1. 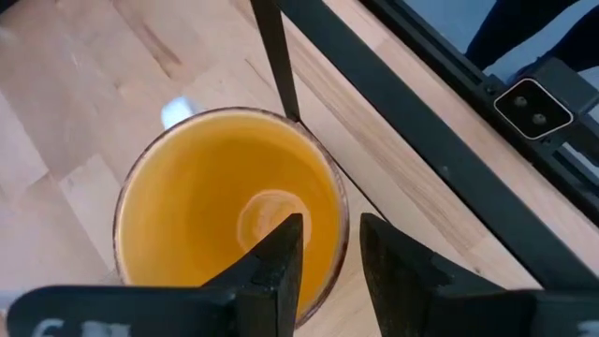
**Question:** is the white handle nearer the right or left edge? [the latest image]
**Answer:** left

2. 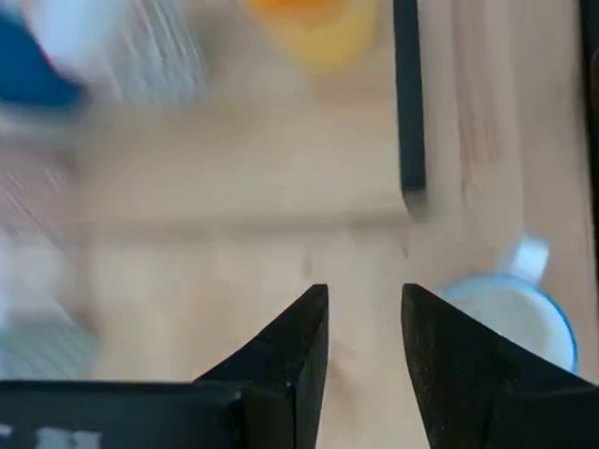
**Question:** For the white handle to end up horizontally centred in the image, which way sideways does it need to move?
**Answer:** left

